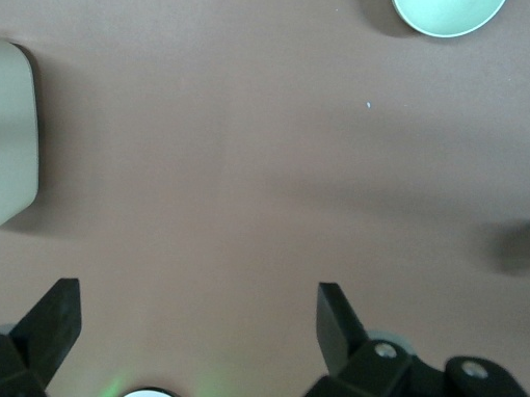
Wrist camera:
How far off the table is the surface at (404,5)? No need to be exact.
0.02 metres
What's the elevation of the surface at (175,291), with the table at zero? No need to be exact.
0.00 metres
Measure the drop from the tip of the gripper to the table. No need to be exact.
0.42 metres
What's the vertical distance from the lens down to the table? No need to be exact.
0.56 metres
